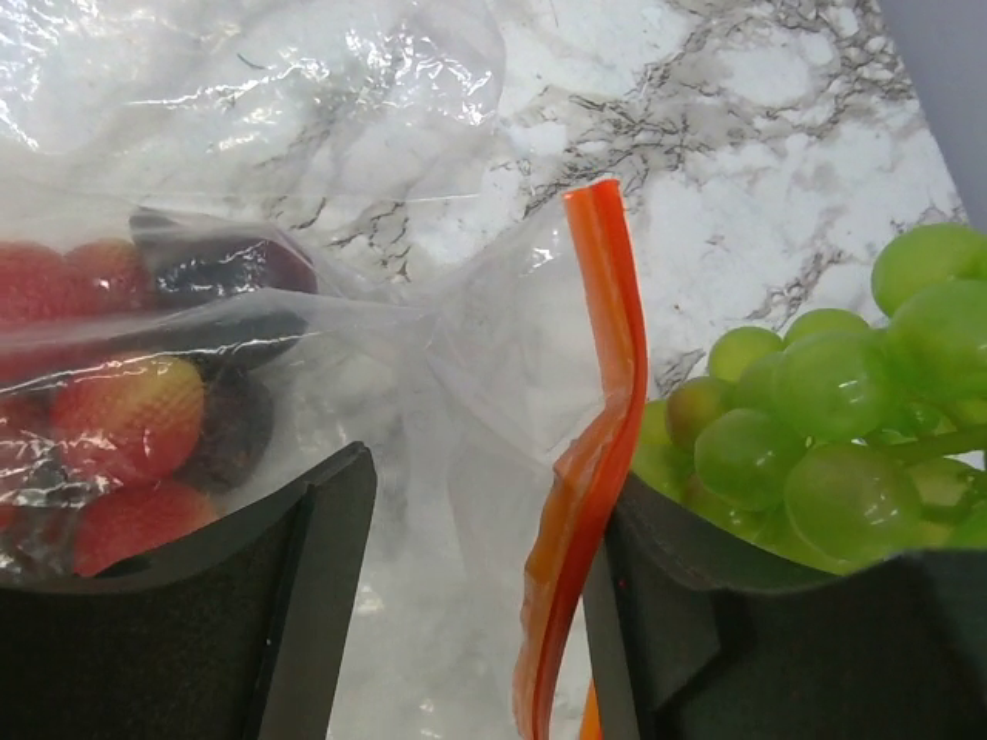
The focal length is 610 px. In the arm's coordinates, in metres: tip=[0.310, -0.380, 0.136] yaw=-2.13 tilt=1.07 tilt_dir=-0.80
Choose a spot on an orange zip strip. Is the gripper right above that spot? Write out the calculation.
Orange zip strip: pixel (563, 577)
Where the gripper would land: (367, 459)
Gap right in the picture ≈ 0.003 m
Gap up in the picture ≈ -0.024 m
Picture right, in the arm's axes = (cos(yaw), sin(yaw)) = (cos(-2.13), sin(-2.13)) = (-0.531, -0.848)
Picture up, in the arm's axes = (-sin(yaw), cos(yaw)) = (0.848, -0.531)
Move = gap right × picture right + gap up × picture up = 0.003 × (-0.531, -0.848) + (-0.024) × (0.848, -0.531) = (-0.022, 0.010) m
New position = tip + move = (0.310, -0.380) + (-0.022, 0.010) = (0.288, -0.370) m
Distance to move = √((-0.022)² + 0.010²) = 0.024 m
Lined up (within 0.02 m)? 0.024 ≥ 0.02, so no
